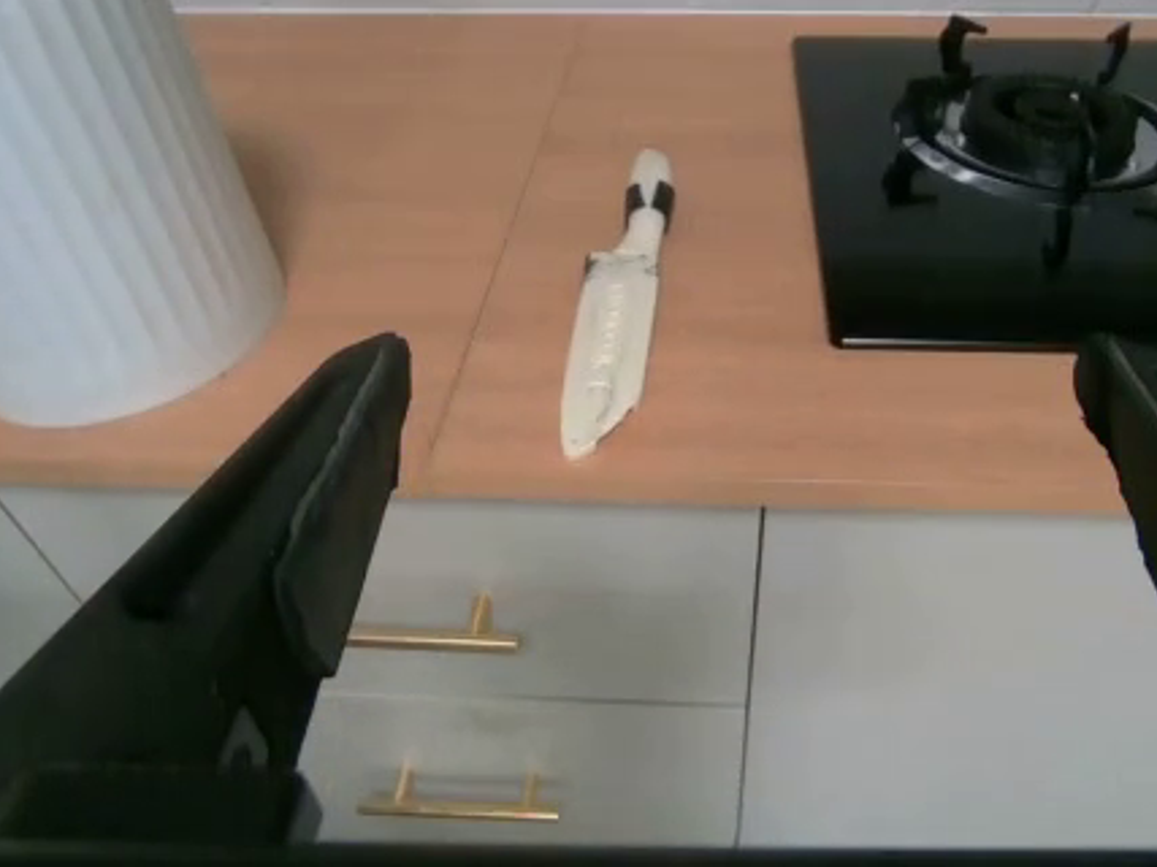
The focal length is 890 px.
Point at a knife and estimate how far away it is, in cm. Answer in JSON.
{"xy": [613, 342], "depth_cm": 46.5}
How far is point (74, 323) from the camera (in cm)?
39.4
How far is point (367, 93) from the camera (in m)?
0.70
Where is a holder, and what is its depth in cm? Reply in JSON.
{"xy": [39, 163], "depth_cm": 34.9}
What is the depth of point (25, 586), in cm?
52.3
